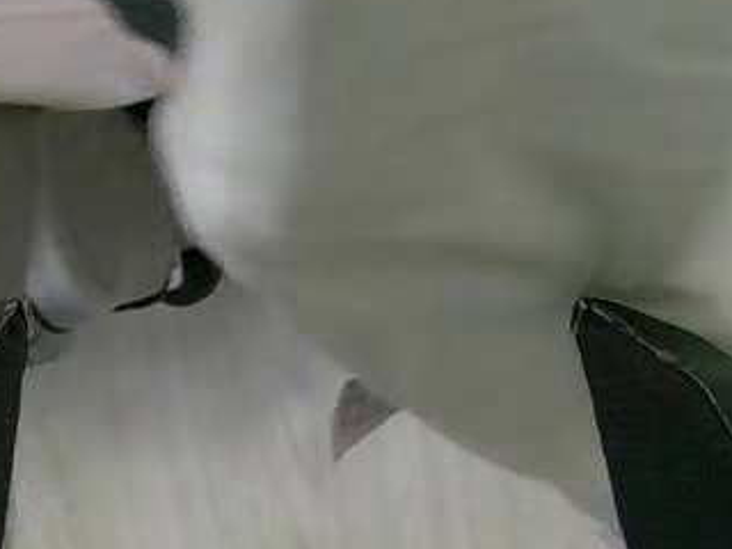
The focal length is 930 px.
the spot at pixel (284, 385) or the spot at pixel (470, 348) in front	the spot at pixel (470, 348)
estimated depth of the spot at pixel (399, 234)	11.6 cm
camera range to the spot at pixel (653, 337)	10.3 cm
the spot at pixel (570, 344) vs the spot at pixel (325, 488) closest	the spot at pixel (570, 344)
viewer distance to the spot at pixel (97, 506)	71.6 cm
